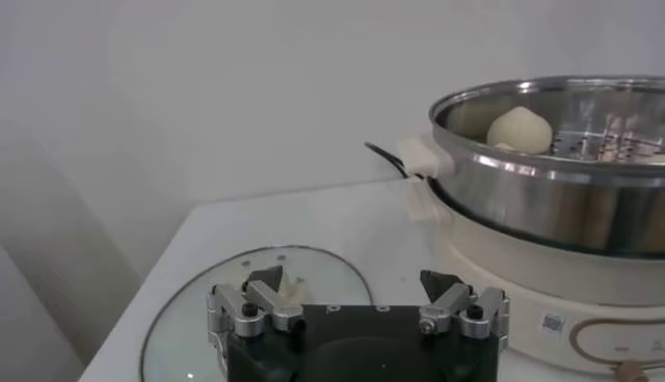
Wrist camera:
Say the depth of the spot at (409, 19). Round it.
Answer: Close to 58 cm.
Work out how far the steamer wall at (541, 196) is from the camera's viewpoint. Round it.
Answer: I'd say 26 cm.
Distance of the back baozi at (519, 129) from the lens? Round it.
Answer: Estimated at 41 cm.
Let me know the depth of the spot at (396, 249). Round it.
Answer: The depth is 52 cm.
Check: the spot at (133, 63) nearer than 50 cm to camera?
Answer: no
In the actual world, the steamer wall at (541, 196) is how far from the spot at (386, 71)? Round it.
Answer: Approximately 42 cm.
